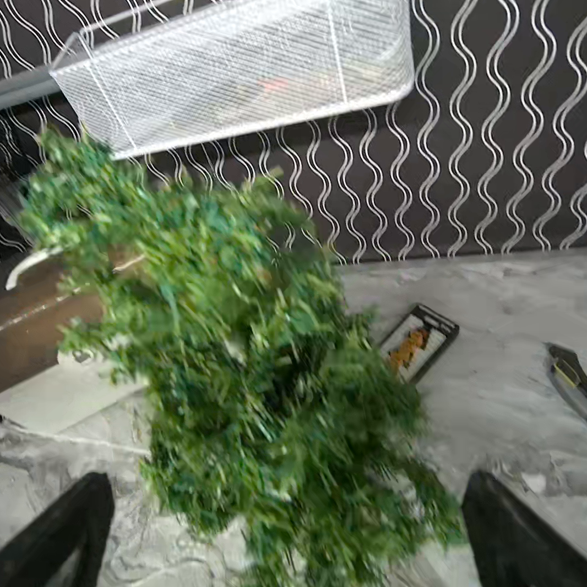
**Question:** right of the claw: the small black board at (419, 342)? Reply YES or NO.
**Answer:** YES.

**Question:** Would the hand remain short of the small black board following a 0.6 metres forward move along its axis? Reply YES or NO.
**Answer:** NO.

